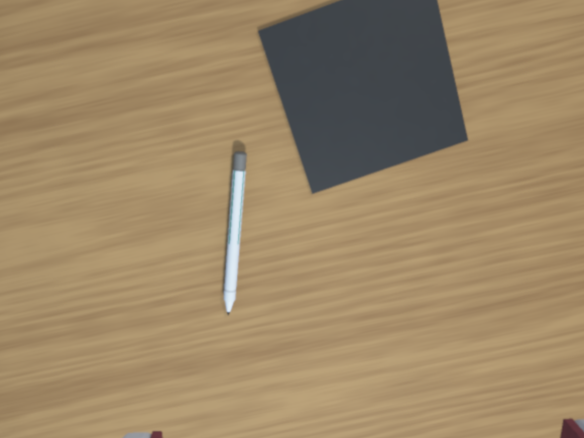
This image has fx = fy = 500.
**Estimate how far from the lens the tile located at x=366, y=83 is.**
Its depth is about 32.1 cm.

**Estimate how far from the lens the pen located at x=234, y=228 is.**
Its depth is about 33.7 cm.

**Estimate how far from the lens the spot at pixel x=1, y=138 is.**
Its depth is about 31.8 cm.

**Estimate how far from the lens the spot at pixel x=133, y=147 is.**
Its depth is about 32.5 cm.

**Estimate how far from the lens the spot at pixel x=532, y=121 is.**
Its depth is about 33.7 cm.

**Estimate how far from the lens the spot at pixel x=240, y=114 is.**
Its depth is about 32.3 cm.

